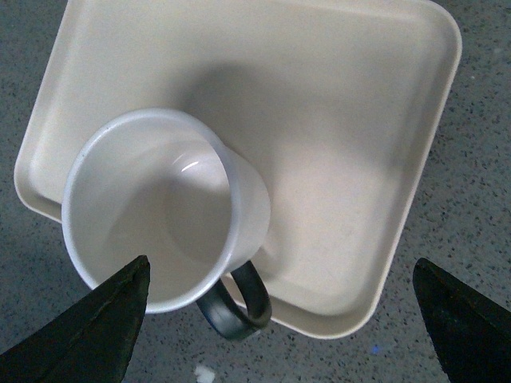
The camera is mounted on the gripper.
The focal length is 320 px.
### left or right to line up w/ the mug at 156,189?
My answer: left.

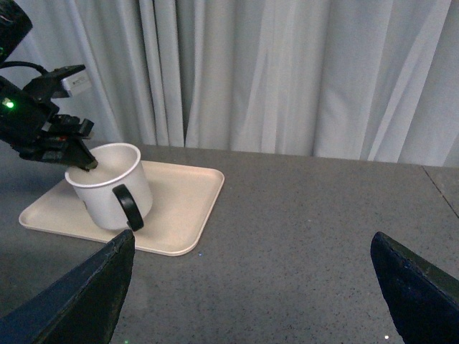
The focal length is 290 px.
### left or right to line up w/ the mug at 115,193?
My answer: left.

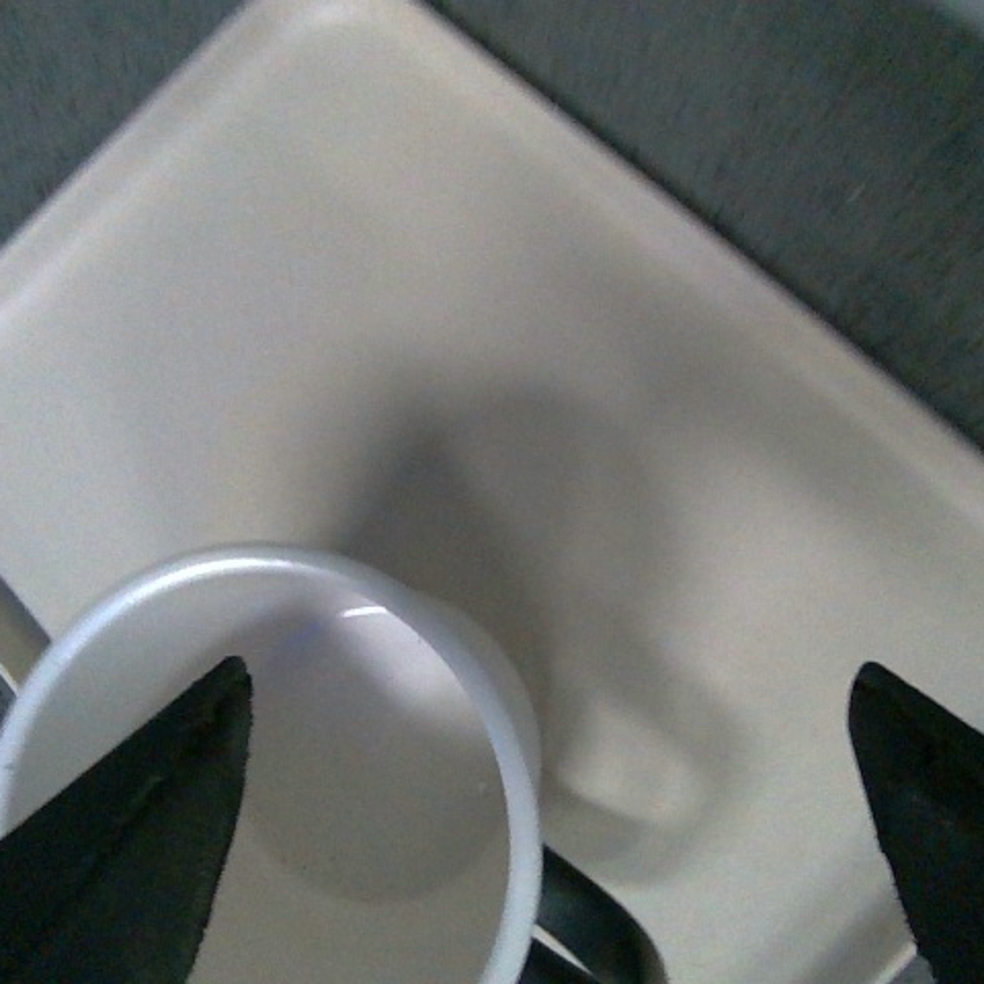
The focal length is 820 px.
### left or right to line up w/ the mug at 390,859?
My answer: left.

